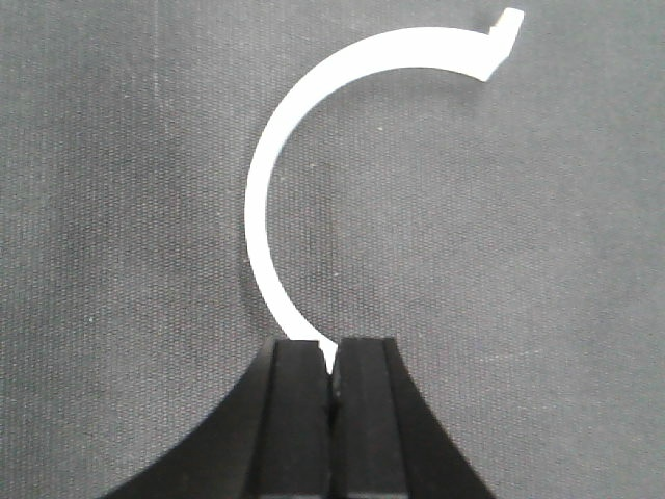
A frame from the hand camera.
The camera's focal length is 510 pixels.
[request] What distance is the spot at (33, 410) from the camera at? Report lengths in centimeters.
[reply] 22.3 cm
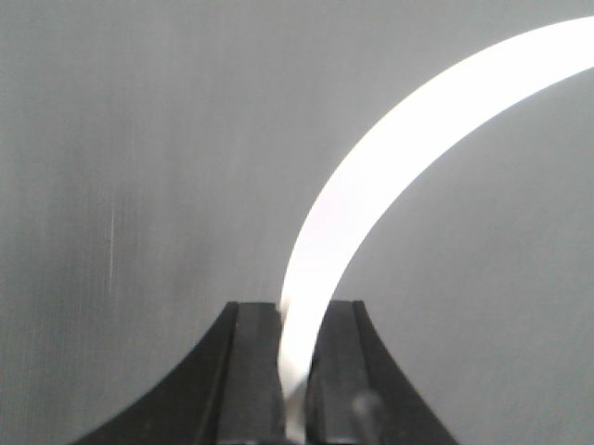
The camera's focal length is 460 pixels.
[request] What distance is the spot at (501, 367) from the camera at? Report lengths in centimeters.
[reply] 32.5 cm
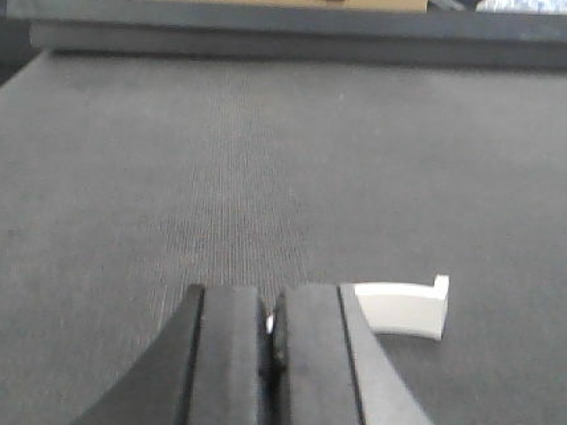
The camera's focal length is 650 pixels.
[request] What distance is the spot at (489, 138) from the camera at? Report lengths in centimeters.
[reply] 67.4 cm
